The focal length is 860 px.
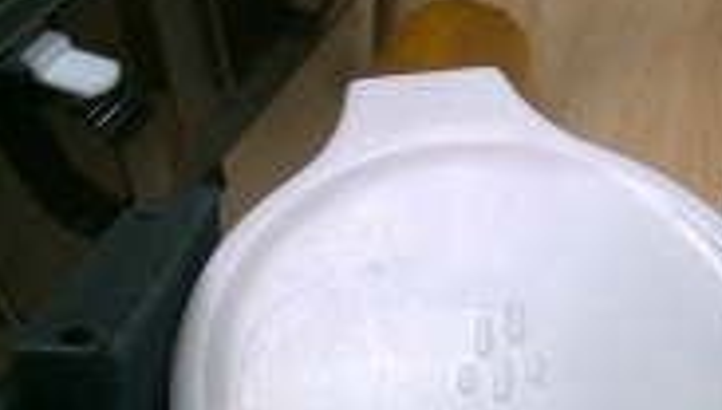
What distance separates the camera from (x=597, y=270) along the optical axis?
9.0 cm

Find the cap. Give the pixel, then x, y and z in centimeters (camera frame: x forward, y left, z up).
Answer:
[503,380], at (8.2, -1.4, -1.7)

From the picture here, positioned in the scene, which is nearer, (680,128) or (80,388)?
(80,388)

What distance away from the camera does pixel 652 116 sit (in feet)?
1.351

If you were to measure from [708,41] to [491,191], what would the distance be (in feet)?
1.322

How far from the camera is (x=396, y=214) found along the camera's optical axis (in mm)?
94

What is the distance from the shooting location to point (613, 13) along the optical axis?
470mm

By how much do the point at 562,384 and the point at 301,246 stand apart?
0.030 metres

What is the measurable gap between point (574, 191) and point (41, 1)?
0.649 ft

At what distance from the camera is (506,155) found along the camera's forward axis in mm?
104

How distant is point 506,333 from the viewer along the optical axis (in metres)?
0.085

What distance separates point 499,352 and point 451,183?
0.87 inches

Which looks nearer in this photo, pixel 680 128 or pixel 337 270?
pixel 337 270

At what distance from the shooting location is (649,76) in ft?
1.417

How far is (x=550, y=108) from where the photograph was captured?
1.361 ft

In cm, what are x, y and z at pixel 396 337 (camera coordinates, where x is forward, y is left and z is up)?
(8.5, -0.4, -1.3)

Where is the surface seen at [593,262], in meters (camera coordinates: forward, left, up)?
(0.090, -0.025, -0.006)
